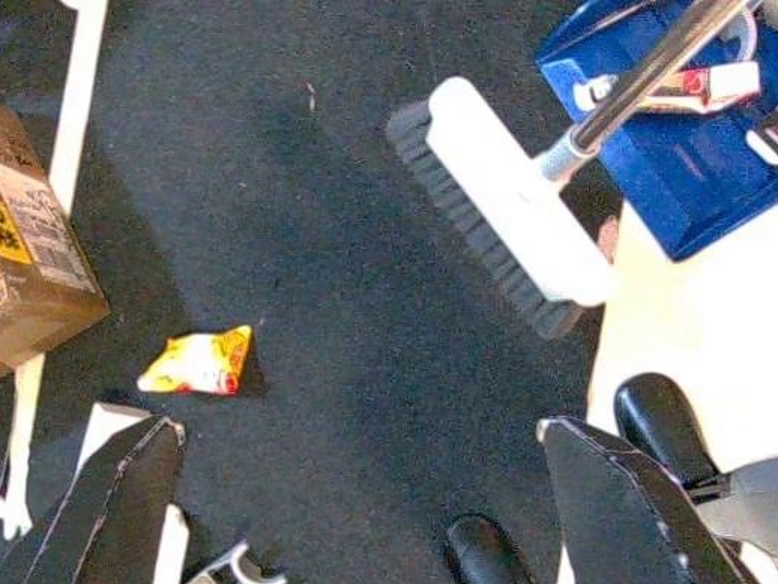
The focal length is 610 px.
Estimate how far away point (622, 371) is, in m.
0.629
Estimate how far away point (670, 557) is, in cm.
7.1
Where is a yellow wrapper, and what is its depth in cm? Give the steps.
Pixel: (199, 364)
Opposite edges: (153, 361), (245, 361)
Size in pixels = 245 - 153 = 92 px
Actual size: about 9.9 cm
Depth = focal length * actual size / size in pixels = 610 * 9.9 / 92 = 65.6 cm
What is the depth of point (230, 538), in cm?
68.5
